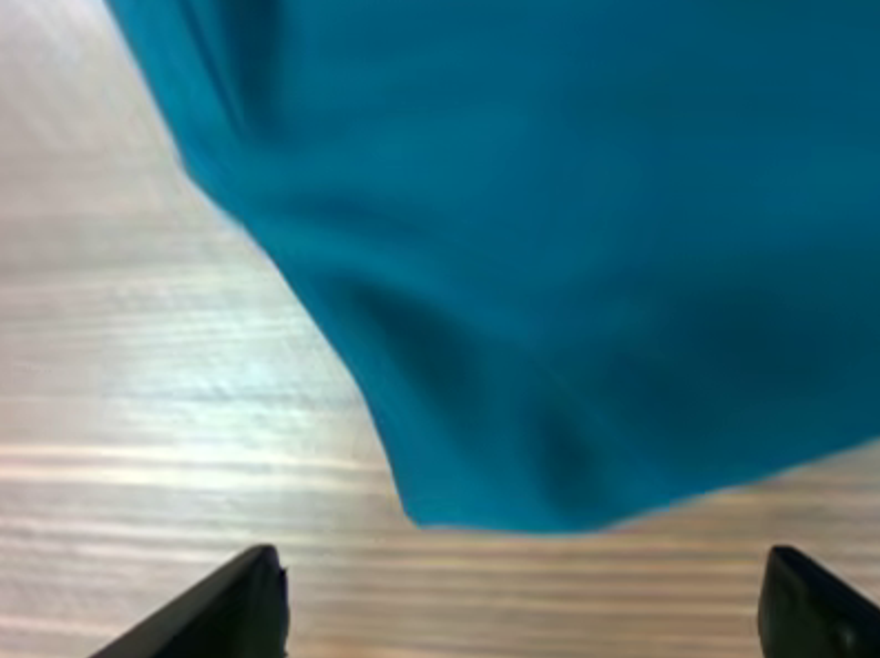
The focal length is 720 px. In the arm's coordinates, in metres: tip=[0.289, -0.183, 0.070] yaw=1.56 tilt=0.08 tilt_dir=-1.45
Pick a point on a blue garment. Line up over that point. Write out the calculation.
Blue garment: pixel (692, 191)
Spot straight below the gripper: (553, 319)
Error right in the picture ≈ 0.028 m
Error up in the picture ≈ 0.031 m
Picture right, in the arm's axes = (cos(yaw), sin(yaw)) = (cos(1.56), sin(1.56)) = (0.011, 1.000)
Picture up, in the arm's axes = (-sin(yaw), cos(yaw)) = (-1.000, 0.011)
Move = error right · picture right + error up · picture up = 0.028 · (0.011, 1.000) + 0.031 · (-1.000, 0.011) = (-0.031, 0.028) m
Target = tip + move = (0.289, -0.183) + (-0.031, 0.028) = (0.258, -0.155) m
Distance to move = √((-0.031)² + 0.028²) = 0.042 m
Lined up already (within 0.02 m)? 0.042 ≥ 0.02, so no
